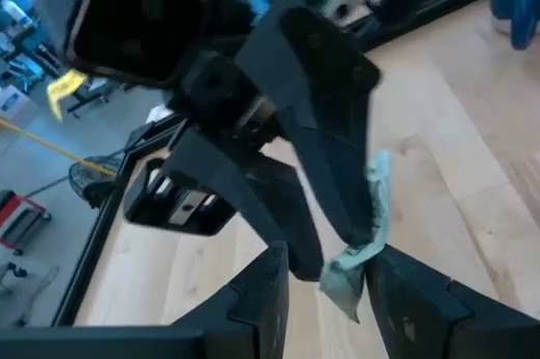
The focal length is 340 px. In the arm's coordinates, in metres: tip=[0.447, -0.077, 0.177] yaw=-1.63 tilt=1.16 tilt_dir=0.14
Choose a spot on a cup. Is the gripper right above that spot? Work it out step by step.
Cup: pixel (523, 17)
Where the gripper would land: (328, 255)
Offset right in the picture ≈ 0.184 m
Offset up in the picture ≈ 0.287 m
Picture right, in the arm's axes = (cos(yaw), sin(yaw)) = (cos(-1.63), sin(-1.63)) = (-0.059, -0.998)
Picture up, in the arm's axes = (-sin(yaw), cos(yaw)) = (0.998, -0.059)
Move = offset right × picture right + offset up × picture up = 0.184 × (-0.059, -0.998) + 0.287 × (0.998, -0.059) = (0.276, -0.201) m
Target = tip + move = (0.447, -0.077) + (0.276, -0.201) = (0.723, -0.278) m
Distance to move = √(0.276² + (-0.201)²) = 0.341 m
Lined up (within 0.02 m)? 0.341 ≥ 0.02, so no
